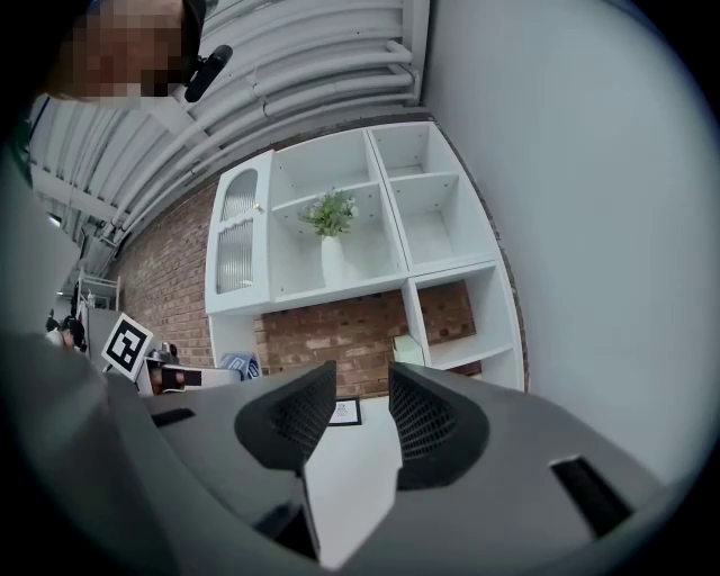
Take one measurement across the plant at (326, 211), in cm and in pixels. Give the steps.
Actual size ≈ 13.9 cm
Endpoints: (321, 194), (335, 235)
Apparent size = √((335 − 321)² + (235 − 194)²) = 43 px
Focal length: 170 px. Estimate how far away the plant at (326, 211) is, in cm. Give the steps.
Depth = focal length × actual size / apparent size = 170 × 13.9 / 43 = 55.0 cm
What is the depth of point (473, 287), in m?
0.59
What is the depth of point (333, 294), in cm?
51.5
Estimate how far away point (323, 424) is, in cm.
9.6
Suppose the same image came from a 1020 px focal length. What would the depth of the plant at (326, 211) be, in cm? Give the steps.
Depth = focal length × actual size / apparent size = 1020 × 13.9 / 43 = 329.7 cm
